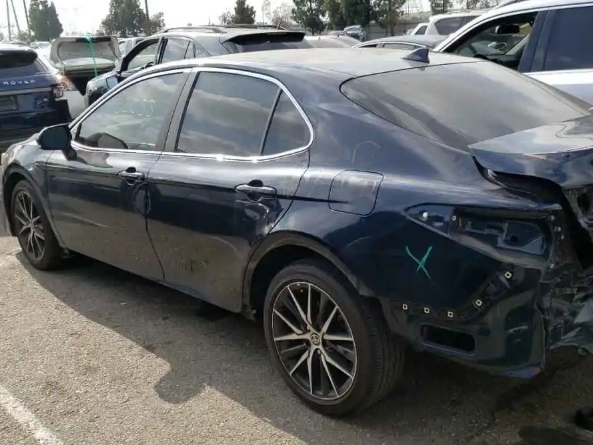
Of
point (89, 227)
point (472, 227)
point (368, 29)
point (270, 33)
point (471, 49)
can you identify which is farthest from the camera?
point (368, 29)

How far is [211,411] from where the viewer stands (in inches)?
131

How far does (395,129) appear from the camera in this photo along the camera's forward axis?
9.57ft

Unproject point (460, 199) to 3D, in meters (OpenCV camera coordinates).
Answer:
(0.63, -0.09, 2.53)

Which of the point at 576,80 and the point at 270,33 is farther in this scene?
the point at 270,33

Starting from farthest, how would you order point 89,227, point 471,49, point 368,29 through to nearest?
point 368,29
point 471,49
point 89,227

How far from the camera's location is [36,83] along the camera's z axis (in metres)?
8.52

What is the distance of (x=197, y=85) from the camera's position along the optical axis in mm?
3923

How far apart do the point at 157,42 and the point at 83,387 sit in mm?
6426

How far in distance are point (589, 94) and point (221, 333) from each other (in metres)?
3.27

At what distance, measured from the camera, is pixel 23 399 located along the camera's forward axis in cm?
358

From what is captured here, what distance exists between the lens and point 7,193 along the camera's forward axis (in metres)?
5.58

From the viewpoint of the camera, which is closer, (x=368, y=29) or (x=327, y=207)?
(x=327, y=207)

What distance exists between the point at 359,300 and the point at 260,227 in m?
0.66

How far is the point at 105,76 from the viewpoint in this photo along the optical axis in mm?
10640

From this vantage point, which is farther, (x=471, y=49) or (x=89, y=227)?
(x=471, y=49)

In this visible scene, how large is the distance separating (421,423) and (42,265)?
347 cm

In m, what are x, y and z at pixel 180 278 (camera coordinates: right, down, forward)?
(-0.66, 0.32, 3.95)

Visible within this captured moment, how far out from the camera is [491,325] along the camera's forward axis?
2503 mm

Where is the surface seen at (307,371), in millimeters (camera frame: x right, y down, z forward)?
(56, 714, 3246)

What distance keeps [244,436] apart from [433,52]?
96.9 inches

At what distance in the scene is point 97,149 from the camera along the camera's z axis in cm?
455

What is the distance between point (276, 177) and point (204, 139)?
707mm
